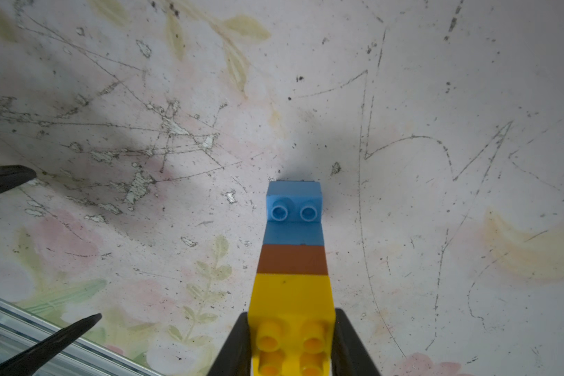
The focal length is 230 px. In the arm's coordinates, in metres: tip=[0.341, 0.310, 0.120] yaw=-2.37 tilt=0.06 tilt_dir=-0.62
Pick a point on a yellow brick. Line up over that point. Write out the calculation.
Yellow brick: at (293, 298)
Where the gripper would land: (289, 325)
Offset right in the picture ≈ 0.001 m
Offset up in the picture ≈ 0.014 m
Picture right, in the arm's axes = (cos(yaw), sin(yaw)) = (cos(-2.37), sin(-2.37)) = (-0.717, -0.697)
Picture up, in the arm's axes = (-sin(yaw), cos(yaw)) = (0.697, -0.717)
Move = offset right * picture right + offset up * picture up = 0.001 * (-0.717, -0.697) + 0.014 * (0.697, -0.717) = (0.009, -0.011) m
Target = tip + move = (0.341, 0.310) + (0.009, -0.011) = (0.350, 0.299) m
Length of the move = sqrt(0.009^2 + (-0.011)^2) = 0.014 m
Lined up to begin with (within 0.02 m)? 0.014 < 0.02, so yes
